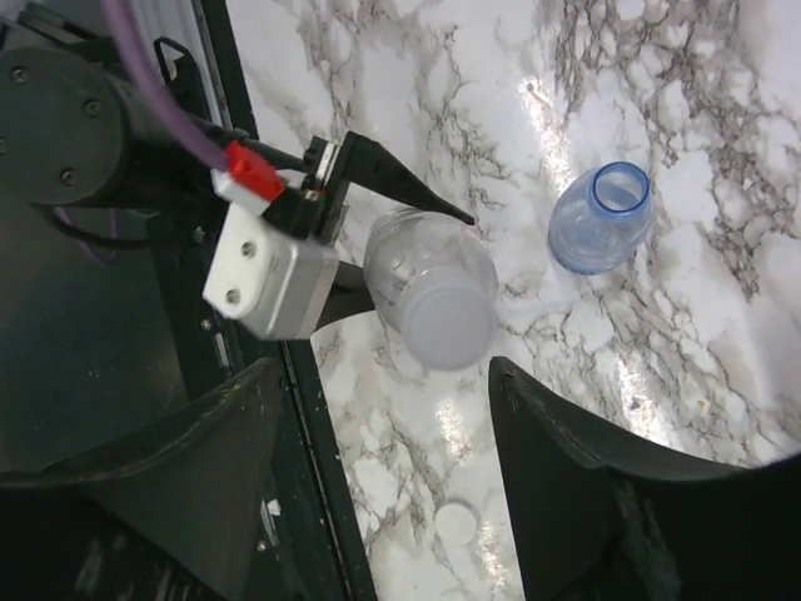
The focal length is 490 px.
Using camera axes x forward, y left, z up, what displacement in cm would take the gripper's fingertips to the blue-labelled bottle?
(13.3, -11.8, 6.4)
